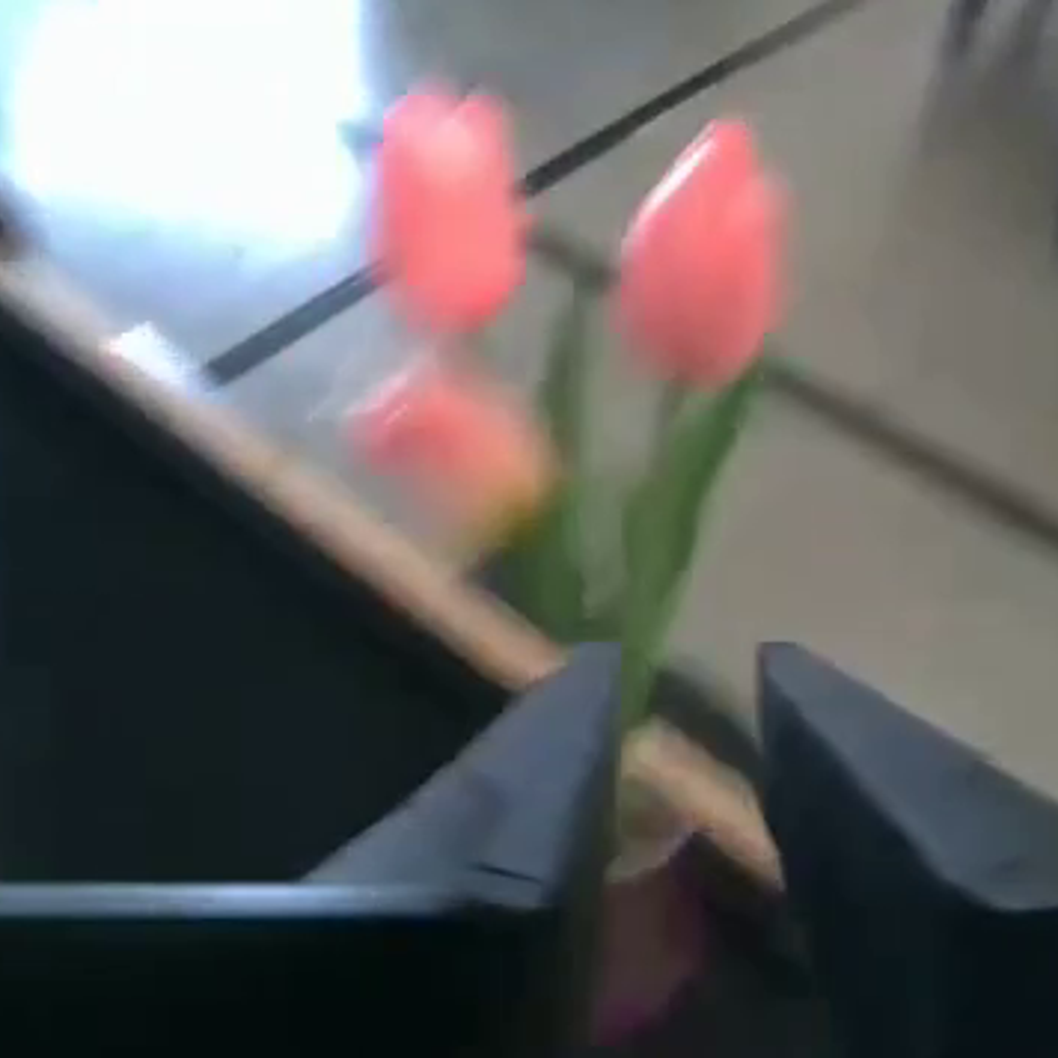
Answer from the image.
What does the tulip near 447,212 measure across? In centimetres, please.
approx. 3.1 cm
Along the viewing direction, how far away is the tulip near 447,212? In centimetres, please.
approx. 19.8 cm
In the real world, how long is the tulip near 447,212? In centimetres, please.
approx. 4.8 cm
